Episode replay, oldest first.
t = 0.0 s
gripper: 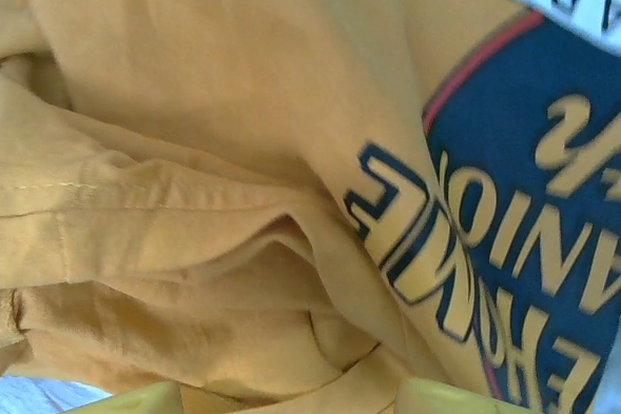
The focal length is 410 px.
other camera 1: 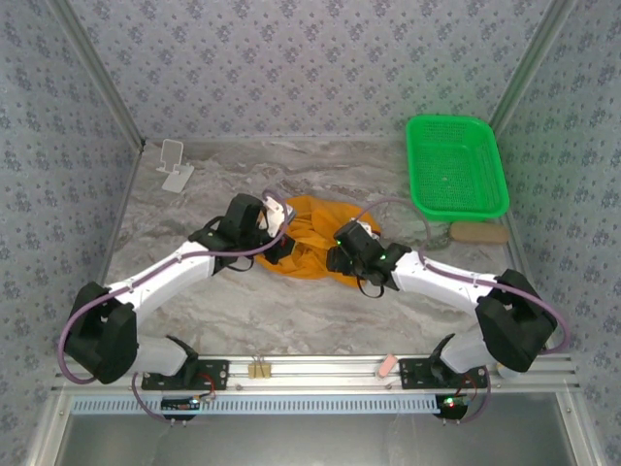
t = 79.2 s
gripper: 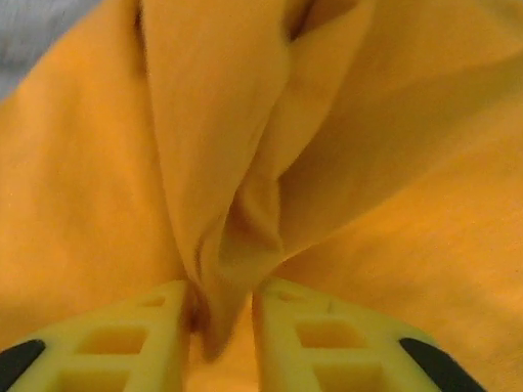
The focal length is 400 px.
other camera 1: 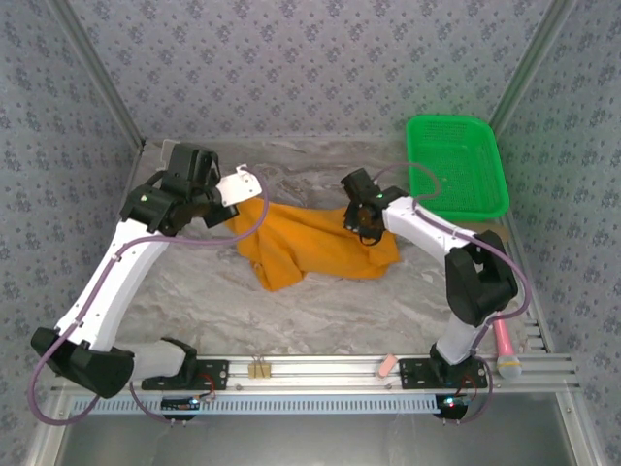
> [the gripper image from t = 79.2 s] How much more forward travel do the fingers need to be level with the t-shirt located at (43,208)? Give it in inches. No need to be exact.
2 inches.
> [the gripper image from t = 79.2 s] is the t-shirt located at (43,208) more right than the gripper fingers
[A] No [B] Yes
A
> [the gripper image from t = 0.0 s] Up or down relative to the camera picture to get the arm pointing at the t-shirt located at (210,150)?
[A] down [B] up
B
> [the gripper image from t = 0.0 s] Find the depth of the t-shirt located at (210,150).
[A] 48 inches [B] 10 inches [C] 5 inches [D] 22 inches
C
